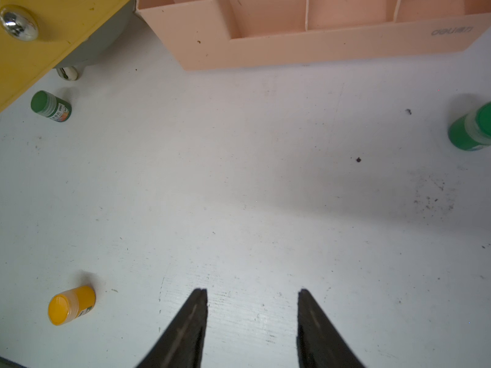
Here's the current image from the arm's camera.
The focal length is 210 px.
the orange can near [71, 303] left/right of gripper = left
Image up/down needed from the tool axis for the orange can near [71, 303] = down
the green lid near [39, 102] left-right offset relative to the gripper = 30.5 centimetres left
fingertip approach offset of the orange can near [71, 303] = 9.5 centimetres
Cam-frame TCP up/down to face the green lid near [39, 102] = up
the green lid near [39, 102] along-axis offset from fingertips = 25.1 centimetres
